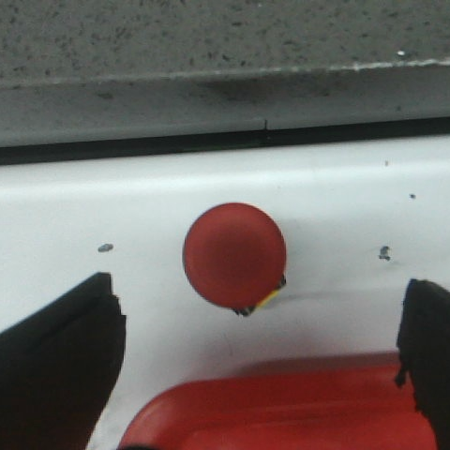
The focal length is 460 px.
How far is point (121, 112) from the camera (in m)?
0.191
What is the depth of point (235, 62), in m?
0.169
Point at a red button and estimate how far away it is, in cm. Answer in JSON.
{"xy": [233, 248], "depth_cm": 17.2}
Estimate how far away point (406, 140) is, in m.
0.265
